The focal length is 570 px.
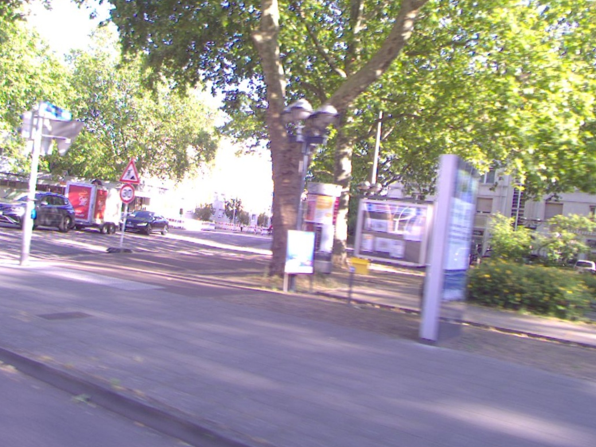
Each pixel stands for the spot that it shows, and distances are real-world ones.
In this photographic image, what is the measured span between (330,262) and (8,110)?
43867mm

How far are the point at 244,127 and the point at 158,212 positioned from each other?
3624 cm

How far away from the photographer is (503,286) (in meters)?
12.6

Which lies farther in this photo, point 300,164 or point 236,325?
point 300,164

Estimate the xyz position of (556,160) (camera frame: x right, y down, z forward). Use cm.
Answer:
(826, -191, 1853)

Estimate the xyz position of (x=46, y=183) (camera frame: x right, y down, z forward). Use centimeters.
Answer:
(-2813, -433, 6225)

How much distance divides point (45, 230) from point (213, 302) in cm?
1871

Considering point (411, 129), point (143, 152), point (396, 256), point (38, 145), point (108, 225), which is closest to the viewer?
point (396, 256)

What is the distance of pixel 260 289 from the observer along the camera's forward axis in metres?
12.0

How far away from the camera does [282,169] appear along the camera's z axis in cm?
1441

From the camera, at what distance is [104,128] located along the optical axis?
65737mm

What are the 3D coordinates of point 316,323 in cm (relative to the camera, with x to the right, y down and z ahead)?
(27, 137, 803)

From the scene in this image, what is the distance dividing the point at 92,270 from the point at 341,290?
5.45m

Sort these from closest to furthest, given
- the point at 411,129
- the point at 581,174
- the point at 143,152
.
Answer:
the point at 581,174, the point at 411,129, the point at 143,152

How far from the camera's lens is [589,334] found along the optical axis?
1038cm

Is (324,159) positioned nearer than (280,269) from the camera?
No

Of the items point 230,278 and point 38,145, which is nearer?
point 38,145

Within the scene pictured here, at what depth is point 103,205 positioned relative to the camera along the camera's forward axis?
93.3ft

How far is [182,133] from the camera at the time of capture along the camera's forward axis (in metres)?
53.1

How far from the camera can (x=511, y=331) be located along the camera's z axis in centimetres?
995

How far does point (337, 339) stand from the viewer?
7.09m

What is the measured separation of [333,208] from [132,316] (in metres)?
11.5

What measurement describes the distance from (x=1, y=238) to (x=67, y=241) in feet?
11.0
